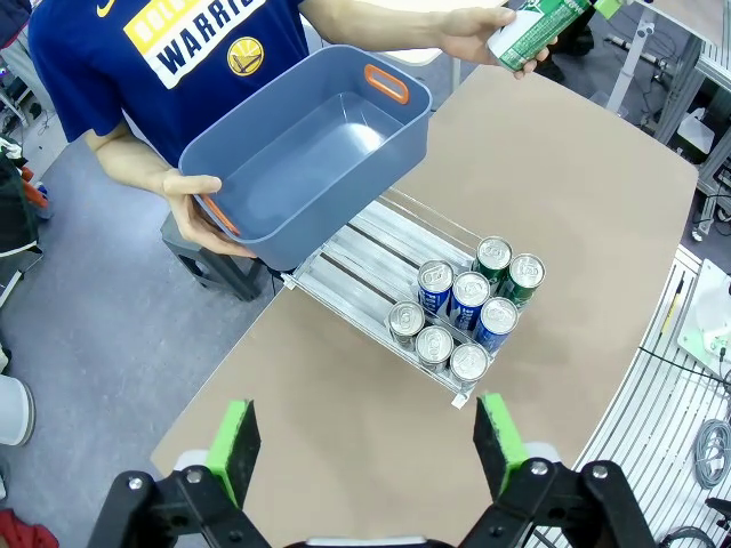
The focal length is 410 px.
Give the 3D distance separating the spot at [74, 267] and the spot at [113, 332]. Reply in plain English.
Approximately 0.57 meters.
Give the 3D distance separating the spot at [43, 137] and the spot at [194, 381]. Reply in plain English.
Approximately 2.69 meters.
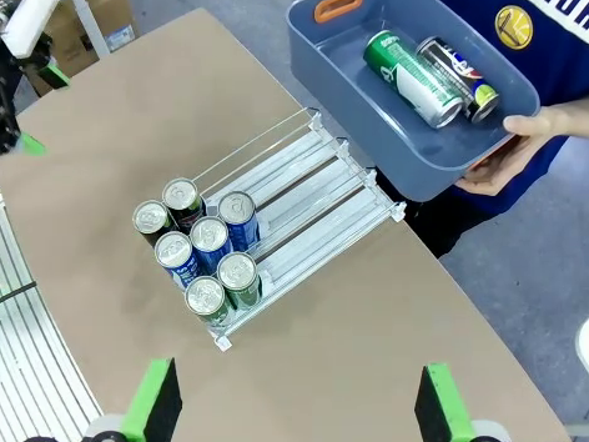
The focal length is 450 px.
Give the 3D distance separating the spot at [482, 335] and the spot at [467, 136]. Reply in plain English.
Approximately 0.34 meters.
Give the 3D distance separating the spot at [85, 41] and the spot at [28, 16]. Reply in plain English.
Approximately 1.86 meters.
